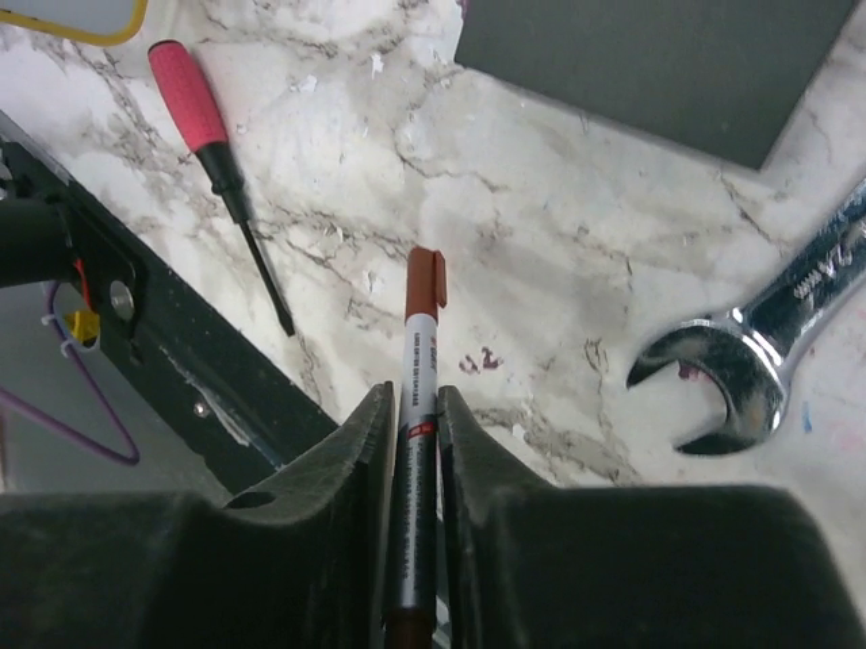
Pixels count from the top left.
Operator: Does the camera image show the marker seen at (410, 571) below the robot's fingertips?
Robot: yes
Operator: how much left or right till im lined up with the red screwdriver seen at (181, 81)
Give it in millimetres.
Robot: left: 123
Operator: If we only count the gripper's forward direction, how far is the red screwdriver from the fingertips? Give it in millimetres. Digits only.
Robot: 186
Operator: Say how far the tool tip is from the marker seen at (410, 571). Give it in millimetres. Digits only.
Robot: 57
